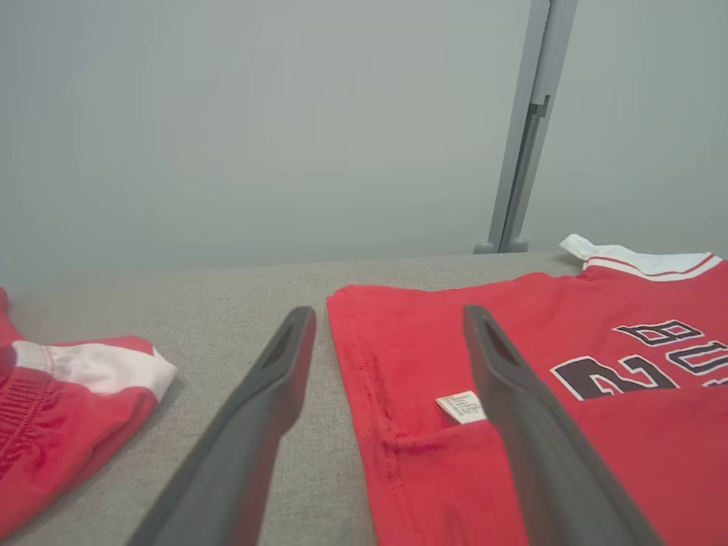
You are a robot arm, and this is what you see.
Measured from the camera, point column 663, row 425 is 18.8 cm away.
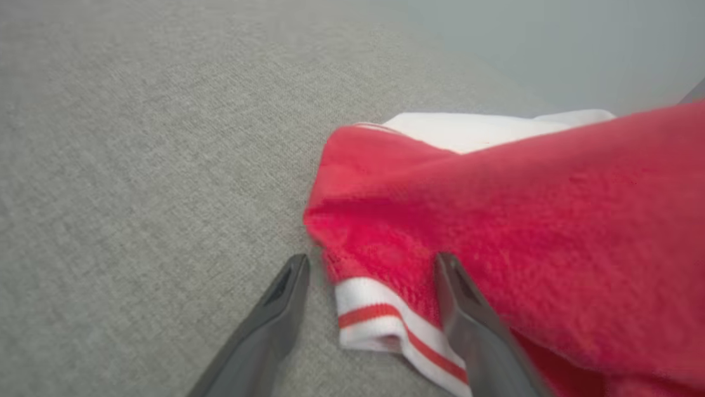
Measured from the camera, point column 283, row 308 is 7.8 cm away.
